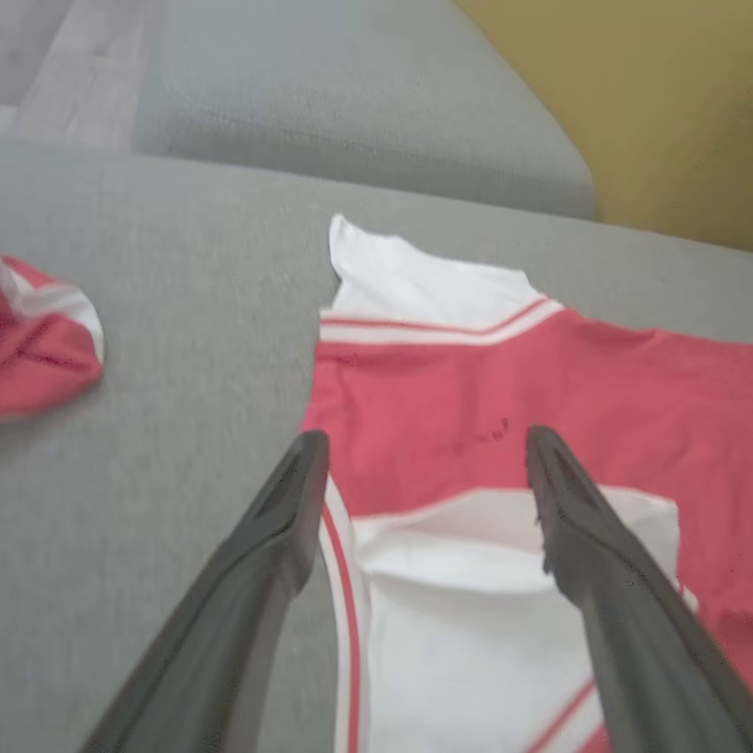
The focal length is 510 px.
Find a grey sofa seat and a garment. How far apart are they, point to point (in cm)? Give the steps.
Grey sofa seat: at (343, 90), depth ≈ 55.9 cm
Garment: at (747, 472), depth ≈ 30.6 cm
Difference in the image plane ≈ 47.8 cm
Depth difference = 55.9 - 30.6 = 25.3 cm
Distance = √(difference in the image plane² + depth difference²) = √(47.8² + 25.3²) = 54.1 cm
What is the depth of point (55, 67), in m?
1.070
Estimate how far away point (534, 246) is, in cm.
41.4
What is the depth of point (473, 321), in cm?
30.5
